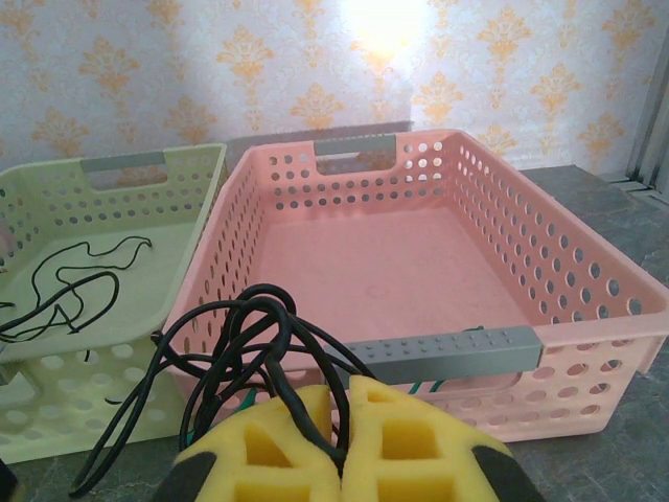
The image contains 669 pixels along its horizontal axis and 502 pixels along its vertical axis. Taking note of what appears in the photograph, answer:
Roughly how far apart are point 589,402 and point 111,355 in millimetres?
212

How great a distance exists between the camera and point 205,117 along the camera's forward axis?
1.502 feet

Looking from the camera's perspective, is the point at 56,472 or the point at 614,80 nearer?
the point at 56,472

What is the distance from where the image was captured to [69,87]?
42.8cm

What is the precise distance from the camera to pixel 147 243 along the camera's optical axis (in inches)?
15.70

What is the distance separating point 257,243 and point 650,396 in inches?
11.51

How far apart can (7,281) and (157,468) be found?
261 mm

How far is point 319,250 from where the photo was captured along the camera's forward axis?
0.37 metres

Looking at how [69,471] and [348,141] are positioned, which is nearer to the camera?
[69,471]

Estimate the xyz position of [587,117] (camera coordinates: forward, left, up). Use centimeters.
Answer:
(50.5, -31.1, 16.2)

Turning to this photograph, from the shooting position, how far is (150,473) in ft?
0.66

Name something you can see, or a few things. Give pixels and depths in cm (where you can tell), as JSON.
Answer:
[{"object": "pink basket", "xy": [585, 273], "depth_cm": 21.1}, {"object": "cables", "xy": [246, 335]}]

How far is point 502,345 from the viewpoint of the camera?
0.15m

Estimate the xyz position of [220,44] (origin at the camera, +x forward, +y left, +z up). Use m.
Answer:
(0.424, 0.124, 0.212)

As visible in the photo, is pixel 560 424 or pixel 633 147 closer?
pixel 560 424

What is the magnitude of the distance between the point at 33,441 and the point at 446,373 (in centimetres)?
20.4

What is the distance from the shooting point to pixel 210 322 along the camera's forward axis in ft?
0.70

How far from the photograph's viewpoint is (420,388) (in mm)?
172
